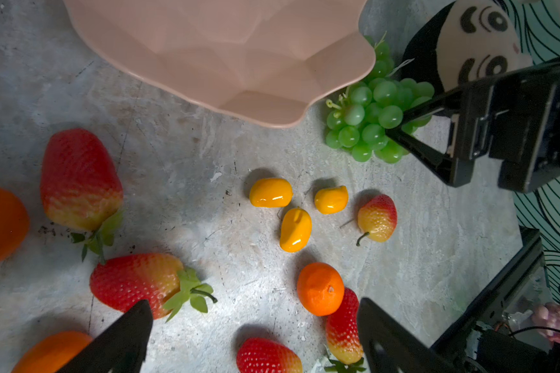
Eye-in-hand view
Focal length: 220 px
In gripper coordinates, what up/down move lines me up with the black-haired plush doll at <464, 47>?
up by 106 mm
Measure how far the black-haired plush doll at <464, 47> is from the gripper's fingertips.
roughly 322 mm
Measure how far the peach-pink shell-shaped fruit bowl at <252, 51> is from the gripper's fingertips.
roughly 188 mm
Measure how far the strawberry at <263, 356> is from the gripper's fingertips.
roughly 110 mm
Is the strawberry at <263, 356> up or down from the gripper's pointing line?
down
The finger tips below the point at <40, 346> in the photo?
no
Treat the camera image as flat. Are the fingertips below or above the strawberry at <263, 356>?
above
